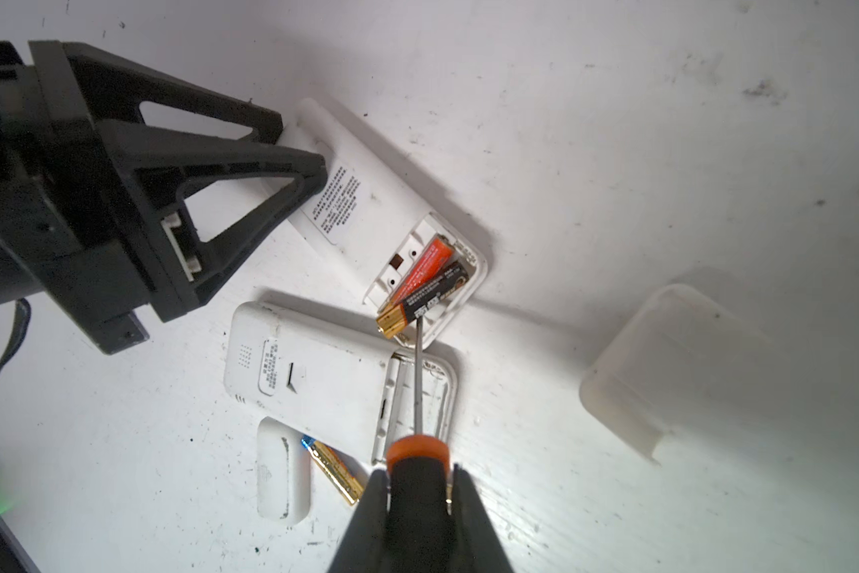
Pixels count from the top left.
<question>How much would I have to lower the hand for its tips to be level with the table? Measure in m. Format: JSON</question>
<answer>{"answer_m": 0.065}</answer>
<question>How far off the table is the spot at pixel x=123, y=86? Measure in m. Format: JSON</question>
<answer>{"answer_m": 0.069}</answer>
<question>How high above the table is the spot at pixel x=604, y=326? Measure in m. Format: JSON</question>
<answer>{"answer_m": 0.000}</answer>
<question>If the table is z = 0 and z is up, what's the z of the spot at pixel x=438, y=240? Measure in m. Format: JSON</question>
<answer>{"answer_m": 0.015}</answer>
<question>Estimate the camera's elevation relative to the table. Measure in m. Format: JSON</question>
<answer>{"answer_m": 0.152}</answer>
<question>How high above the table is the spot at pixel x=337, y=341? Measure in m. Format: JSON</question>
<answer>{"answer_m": 0.015}</answer>
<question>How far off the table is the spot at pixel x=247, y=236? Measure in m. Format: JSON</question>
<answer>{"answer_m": 0.044}</answer>
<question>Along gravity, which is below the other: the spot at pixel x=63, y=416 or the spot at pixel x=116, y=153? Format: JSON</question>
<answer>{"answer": "spot at pixel x=63, y=416"}</answer>
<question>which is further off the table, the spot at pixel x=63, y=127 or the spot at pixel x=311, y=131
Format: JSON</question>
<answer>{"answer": "spot at pixel x=63, y=127"}</answer>
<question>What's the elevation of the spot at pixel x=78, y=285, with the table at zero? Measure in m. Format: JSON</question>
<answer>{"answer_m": 0.096}</answer>
